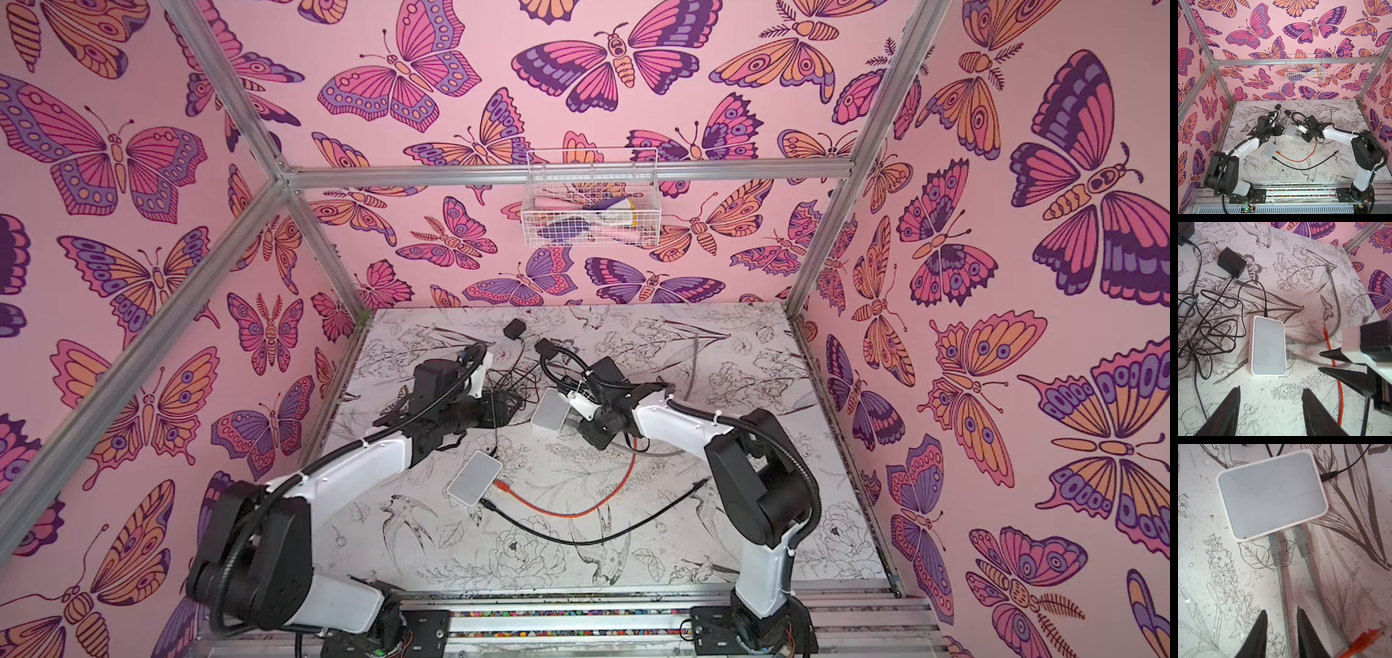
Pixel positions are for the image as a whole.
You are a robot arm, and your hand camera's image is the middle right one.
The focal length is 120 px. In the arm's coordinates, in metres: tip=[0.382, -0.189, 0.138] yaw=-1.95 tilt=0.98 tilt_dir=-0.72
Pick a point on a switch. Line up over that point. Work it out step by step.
Switch: pixel (1267, 346)
Going straight down, the gripper lands at: (1235, 391)
Error right in the picture ≈ 0.046 m
Error up in the picture ≈ 0.070 m
Picture right, in the arm's axes = (cos(yaw), sin(yaw)) = (cos(-1.95), sin(-1.95)) = (-0.370, -0.929)
Picture up, in the arm's axes = (-sin(yaw), cos(yaw)) = (0.929, -0.370)
Move = error right * picture right + error up * picture up = 0.046 * (-0.370, -0.929) + 0.070 * (0.929, -0.370) = (0.048, -0.069) m
Target = tip + move = (0.382, -0.189) + (0.048, -0.069) = (0.430, -0.258) m
Distance to move = sqrt(0.048^2 + (-0.069)^2) = 0.084 m
Lined up already (within 0.02 m)? 0.084 >= 0.02, so no
